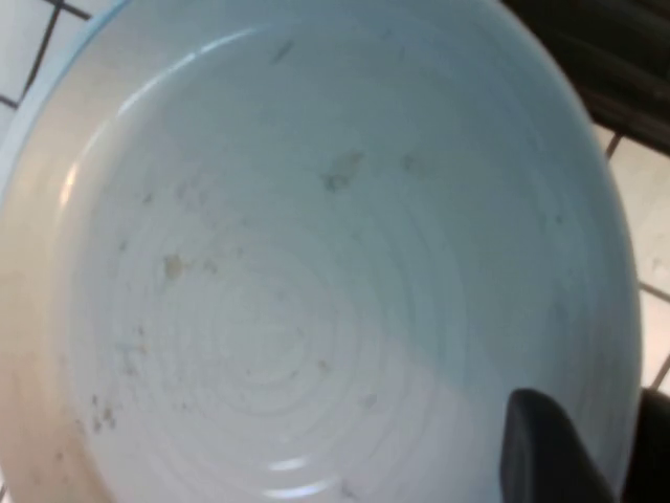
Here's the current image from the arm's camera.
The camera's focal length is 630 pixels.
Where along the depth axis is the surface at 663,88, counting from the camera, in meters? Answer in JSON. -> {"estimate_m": 0.22}
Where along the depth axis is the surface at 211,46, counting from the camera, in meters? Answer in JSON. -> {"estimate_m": 0.21}
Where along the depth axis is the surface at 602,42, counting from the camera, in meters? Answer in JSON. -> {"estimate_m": 0.22}
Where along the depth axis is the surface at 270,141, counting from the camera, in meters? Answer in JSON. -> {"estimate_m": 0.21}
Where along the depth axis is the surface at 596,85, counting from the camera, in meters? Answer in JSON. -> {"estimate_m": 0.22}
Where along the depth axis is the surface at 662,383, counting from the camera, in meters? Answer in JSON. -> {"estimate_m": 0.25}
